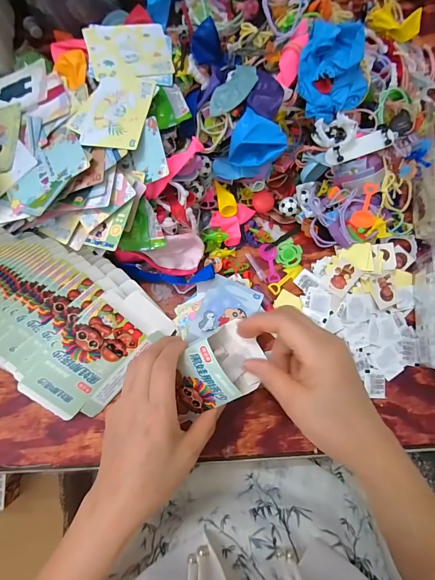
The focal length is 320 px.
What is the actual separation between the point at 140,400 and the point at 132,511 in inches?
3.21

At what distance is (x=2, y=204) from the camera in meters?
0.316

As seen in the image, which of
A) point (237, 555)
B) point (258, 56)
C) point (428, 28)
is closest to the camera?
point (237, 555)

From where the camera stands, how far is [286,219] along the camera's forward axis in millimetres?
392

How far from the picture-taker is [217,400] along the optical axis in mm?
301

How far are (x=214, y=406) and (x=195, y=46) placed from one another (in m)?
0.379

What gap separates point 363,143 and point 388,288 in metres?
0.166

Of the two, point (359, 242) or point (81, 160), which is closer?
point (81, 160)

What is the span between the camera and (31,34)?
0.440 m

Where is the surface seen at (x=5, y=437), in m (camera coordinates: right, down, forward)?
(-0.226, 0.158, 0.338)

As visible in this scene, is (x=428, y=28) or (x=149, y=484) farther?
(x=428, y=28)

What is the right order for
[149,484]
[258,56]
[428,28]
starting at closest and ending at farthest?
[149,484] < [258,56] < [428,28]

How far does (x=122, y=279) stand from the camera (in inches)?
13.61

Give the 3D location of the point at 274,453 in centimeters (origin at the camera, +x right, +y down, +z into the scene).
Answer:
(6.2, 17.8, 34.2)

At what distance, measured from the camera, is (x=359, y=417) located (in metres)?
0.231

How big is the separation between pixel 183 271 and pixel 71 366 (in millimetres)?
154

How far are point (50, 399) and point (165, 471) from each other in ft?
0.490

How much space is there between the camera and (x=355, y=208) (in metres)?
0.374

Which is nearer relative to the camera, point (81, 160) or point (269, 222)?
point (81, 160)

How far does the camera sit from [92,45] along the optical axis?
34.4 centimetres

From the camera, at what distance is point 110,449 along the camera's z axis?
0.893 feet

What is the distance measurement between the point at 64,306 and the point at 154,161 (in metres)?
0.173

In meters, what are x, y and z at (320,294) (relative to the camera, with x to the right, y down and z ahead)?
(0.120, 0.006, 0.368)
